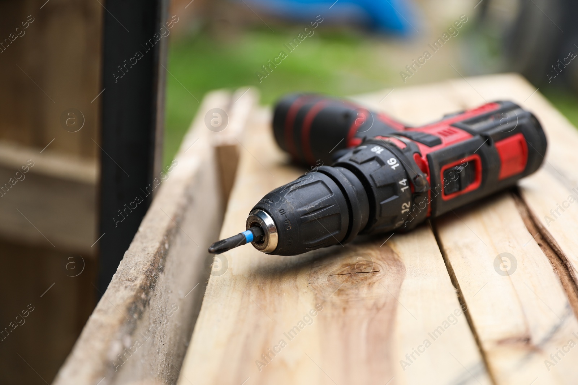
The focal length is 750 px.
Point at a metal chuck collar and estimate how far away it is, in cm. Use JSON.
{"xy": [267, 229], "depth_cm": 35.7}
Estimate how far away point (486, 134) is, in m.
0.415
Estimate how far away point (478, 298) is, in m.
0.357
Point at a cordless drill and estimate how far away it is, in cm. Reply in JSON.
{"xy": [384, 170], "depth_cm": 38.2}
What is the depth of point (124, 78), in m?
0.448
